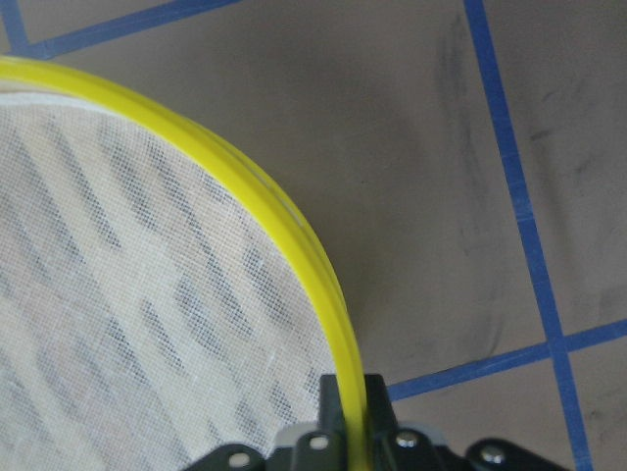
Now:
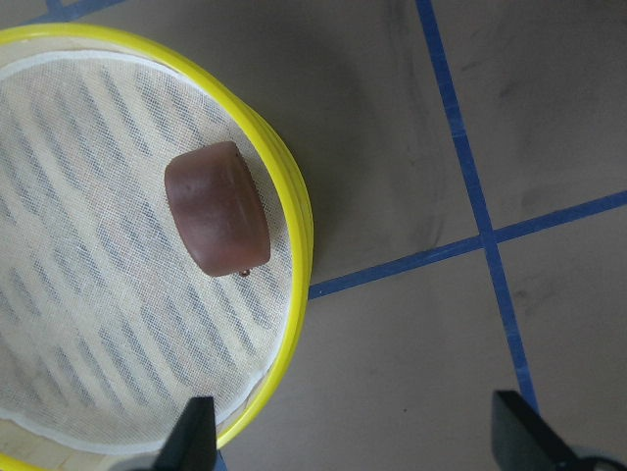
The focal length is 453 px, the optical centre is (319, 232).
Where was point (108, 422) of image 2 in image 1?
out of view
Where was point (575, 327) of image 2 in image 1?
out of view
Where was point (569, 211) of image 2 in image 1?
out of view
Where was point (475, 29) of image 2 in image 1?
[548, 91]
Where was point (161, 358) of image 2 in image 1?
out of view
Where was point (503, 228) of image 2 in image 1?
[575, 334]
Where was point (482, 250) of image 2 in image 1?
[549, 361]
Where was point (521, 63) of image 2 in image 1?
[603, 133]
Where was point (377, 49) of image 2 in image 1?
[427, 111]
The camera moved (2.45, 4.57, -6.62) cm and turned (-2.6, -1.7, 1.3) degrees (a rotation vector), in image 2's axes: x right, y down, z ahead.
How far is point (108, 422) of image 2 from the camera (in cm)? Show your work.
In image 1: out of view, so can't triangulate
Depth by eye ≈ 24.5 cm
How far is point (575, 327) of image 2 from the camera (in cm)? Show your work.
In image 1: out of view, so can't triangulate
Depth by eye ≈ 33.1 cm
